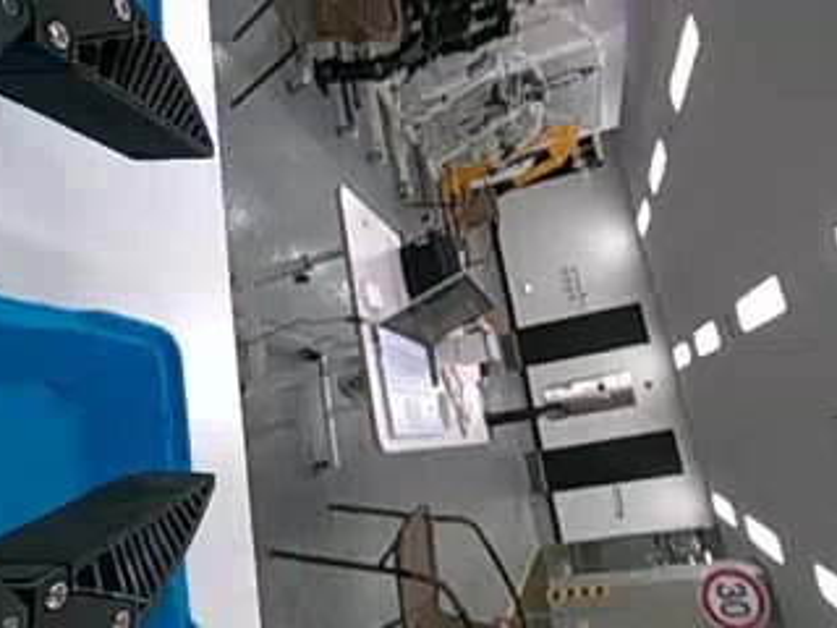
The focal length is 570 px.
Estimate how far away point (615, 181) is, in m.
8.557
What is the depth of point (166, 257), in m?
0.542
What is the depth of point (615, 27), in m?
6.283
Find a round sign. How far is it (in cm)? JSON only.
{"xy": [736, 600], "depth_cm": 404.0}
